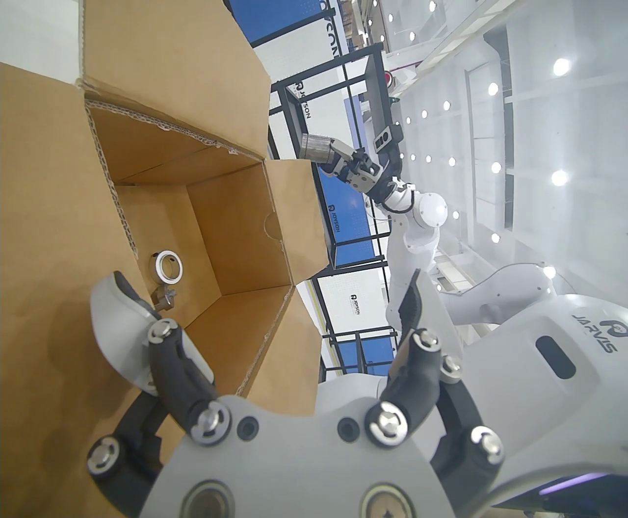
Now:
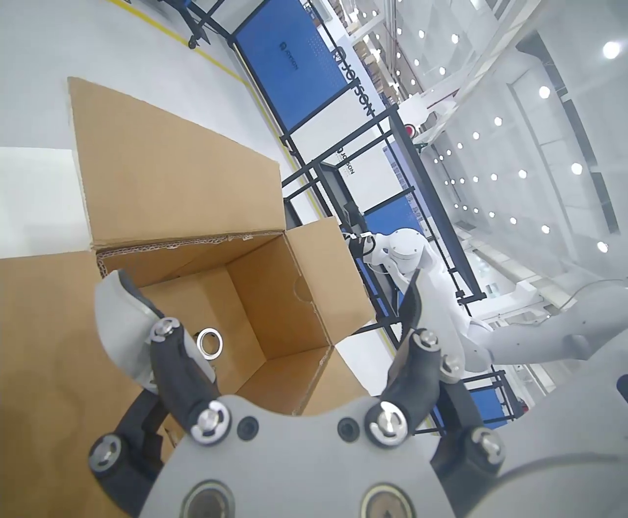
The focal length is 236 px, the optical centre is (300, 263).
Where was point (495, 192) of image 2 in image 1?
[425, 173]
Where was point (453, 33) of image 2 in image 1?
[432, 1]
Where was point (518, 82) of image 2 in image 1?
[474, 72]
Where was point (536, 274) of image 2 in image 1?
[439, 251]
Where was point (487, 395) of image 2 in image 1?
[383, 342]
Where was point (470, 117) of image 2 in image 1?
[424, 94]
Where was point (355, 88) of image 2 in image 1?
[329, 20]
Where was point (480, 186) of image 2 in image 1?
[414, 164]
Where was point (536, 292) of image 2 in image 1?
[435, 265]
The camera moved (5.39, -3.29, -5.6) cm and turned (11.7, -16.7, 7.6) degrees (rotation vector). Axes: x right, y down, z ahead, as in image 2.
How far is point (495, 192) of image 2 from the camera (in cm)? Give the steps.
Same point in image 1: (425, 173)
Lens distortion: too large to triangulate
Depth: about 487.8 cm
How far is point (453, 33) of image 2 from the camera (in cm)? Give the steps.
Same point in image 1: (432, 1)
Lens distortion: too large to triangulate
Depth: about 351.6 cm
